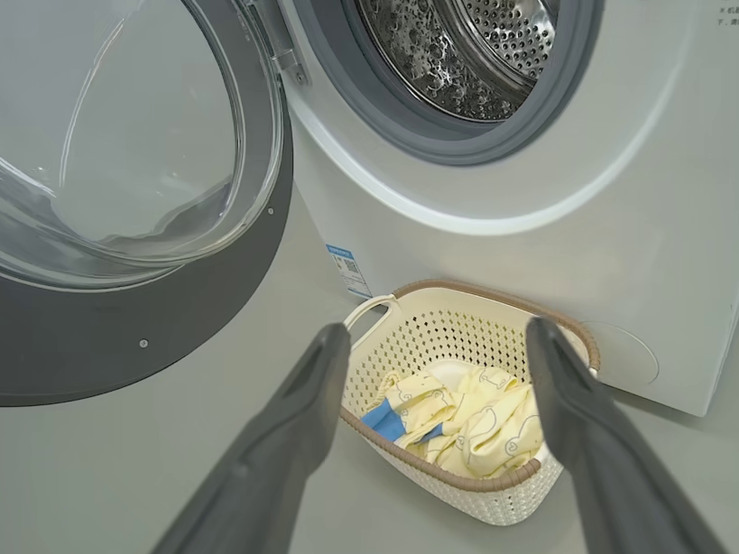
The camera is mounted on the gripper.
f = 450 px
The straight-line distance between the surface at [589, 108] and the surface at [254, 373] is 25.9 inches.
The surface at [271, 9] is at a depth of 19.9 inches.
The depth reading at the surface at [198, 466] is 26.7 inches.
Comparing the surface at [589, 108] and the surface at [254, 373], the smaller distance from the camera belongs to the surface at [589, 108].
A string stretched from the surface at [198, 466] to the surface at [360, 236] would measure 15.7 inches.
